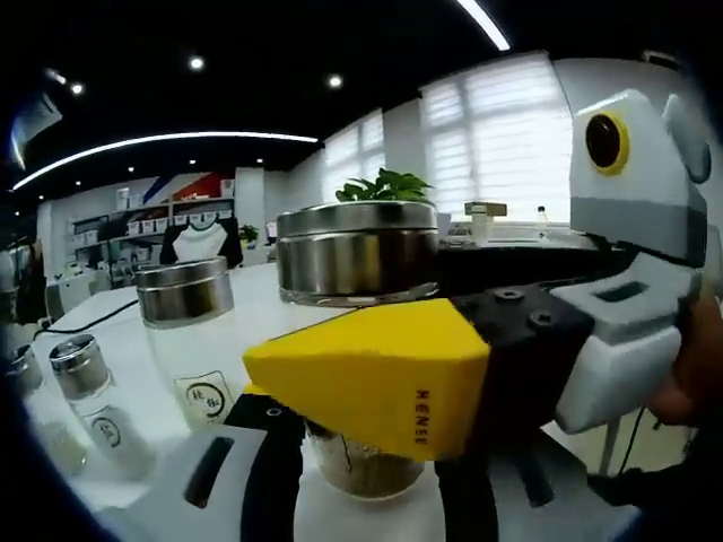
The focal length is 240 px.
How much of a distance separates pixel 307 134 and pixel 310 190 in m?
1.161

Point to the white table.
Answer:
[251, 322]

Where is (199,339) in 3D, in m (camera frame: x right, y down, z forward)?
(-0.074, 0.031, 0.081)

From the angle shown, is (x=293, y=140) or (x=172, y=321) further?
(x=293, y=140)

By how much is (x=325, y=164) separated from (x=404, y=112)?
1997 mm

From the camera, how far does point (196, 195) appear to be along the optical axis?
152.24 inches

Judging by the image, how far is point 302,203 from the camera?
4.910 meters

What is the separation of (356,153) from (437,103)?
1578mm

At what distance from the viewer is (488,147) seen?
75.37 inches

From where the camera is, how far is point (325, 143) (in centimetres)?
400.1

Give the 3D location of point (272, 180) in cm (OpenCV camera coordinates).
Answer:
(-225.5, -208.2, 498.3)

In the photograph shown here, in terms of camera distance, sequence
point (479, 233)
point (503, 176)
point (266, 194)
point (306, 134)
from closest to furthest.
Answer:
point (479, 233)
point (503, 176)
point (306, 134)
point (266, 194)

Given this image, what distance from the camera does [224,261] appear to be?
0.334ft

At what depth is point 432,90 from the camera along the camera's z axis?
218.2cm

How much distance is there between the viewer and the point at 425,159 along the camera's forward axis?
2.499 metres

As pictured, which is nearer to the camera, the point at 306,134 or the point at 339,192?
the point at 339,192

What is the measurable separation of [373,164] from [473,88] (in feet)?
5.832

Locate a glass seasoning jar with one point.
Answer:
(356, 248)

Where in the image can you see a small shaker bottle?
[85, 378]

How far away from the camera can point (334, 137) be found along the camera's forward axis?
3777 millimetres
